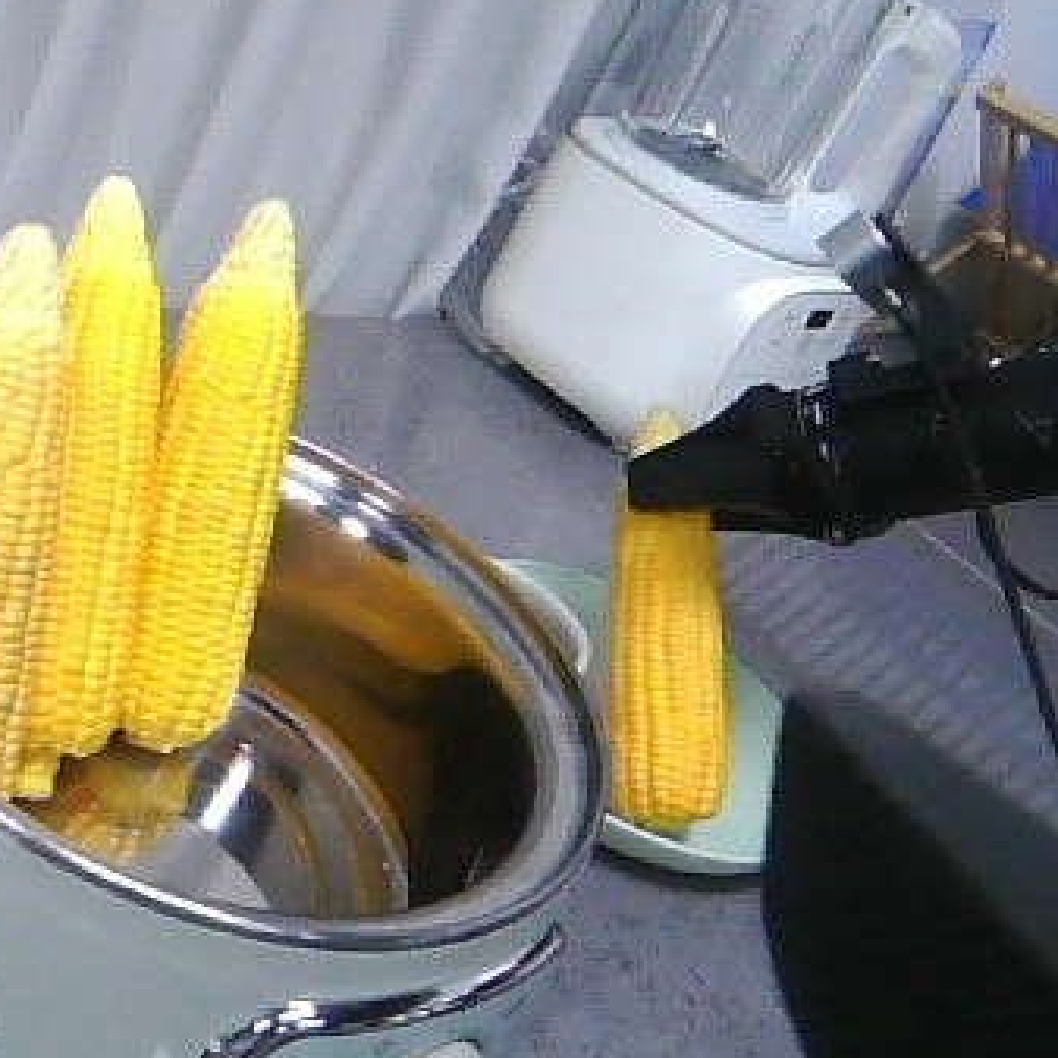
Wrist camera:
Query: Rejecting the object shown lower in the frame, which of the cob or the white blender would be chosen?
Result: the white blender
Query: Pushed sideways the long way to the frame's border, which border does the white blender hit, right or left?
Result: left
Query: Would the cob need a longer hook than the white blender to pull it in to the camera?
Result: no
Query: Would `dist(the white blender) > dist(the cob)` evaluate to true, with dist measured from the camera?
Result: yes
